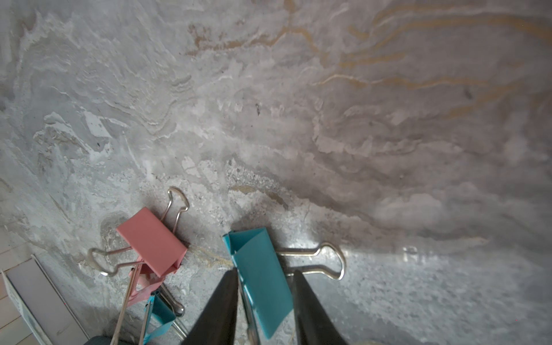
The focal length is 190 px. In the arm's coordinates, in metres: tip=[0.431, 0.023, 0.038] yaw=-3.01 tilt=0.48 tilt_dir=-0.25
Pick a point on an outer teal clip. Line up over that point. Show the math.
Outer teal clip: at (259, 287)
Spot straight below the gripper: (280, 255)
Error right in the image: about -0.006 m
Error up in the image: about -0.010 m
Image right, in the arm's axes = (cos(yaw), sin(yaw)) = (cos(-3.01), sin(-3.01)) = (-0.991, -0.131)
Image up, in the arm's axes = (-sin(yaw), cos(yaw)) = (0.131, -0.991)
Move = error right * image right + error up * image up = -0.006 * (-0.991, -0.131) + (-0.010) * (0.131, -0.991) = (0.005, 0.011) m
Goal = tip + move = (0.431, 0.023) + (0.005, 0.011) = (0.436, 0.034) m
Distance to move = sqrt(0.005^2 + 0.011^2) = 0.012 m
Already lined up (within 0.02 m)? 0.012 < 0.02, so yes
